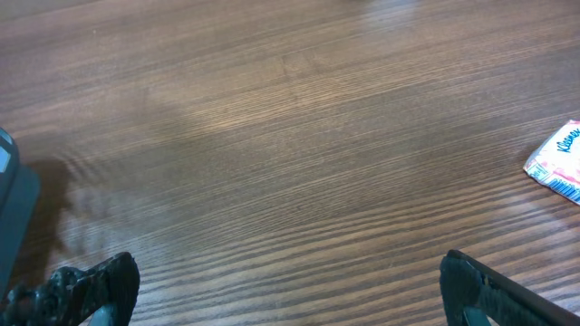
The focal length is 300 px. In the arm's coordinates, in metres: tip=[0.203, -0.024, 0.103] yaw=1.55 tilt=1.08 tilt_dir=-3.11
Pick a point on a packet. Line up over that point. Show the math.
Packet: pixel (557, 163)
Going straight down, the gripper lands at: (308, 320)
Error right in the picture ≈ 0.185 m
Error up in the picture ≈ 0.096 m
Picture right, in the arm's axes = (cos(yaw), sin(yaw)) = (cos(1.55), sin(1.55)) = (0.021, 1.000)
Picture up, in the arm's axes = (-sin(yaw), cos(yaw)) = (-1.000, 0.021)
Move = error right * picture right + error up * picture up = 0.185 * (0.021, 1.000) + 0.096 * (-1.000, 0.021) = (-0.092, 0.187) m
Target = tip + move = (0.203, -0.024) + (-0.092, 0.187) = (0.111, 0.163) m
Length of the move = sqrt((-0.092)^2 + 0.187^2) = 0.208 m
Lined up before moving (within 0.02 m)? 0.208 >= 0.02, so no
